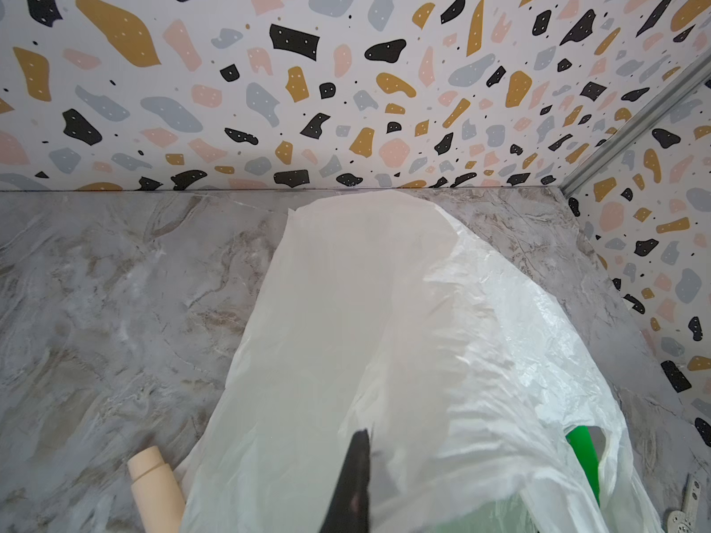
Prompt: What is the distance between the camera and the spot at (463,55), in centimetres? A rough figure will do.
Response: The depth is 39 cm.

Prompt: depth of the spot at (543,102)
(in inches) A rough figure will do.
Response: The spot at (543,102) sits about 19 in away.

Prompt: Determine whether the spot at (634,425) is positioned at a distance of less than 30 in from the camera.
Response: yes

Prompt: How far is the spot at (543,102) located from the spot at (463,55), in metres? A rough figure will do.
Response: About 0.19 m, straight-line.

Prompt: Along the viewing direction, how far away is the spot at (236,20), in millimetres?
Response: Looks like 302 mm.

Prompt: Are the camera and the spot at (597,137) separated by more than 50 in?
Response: no

